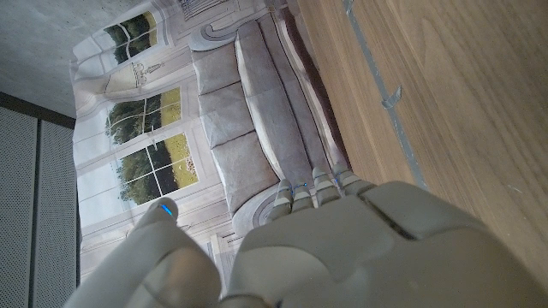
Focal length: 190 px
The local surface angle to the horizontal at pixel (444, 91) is 0°.
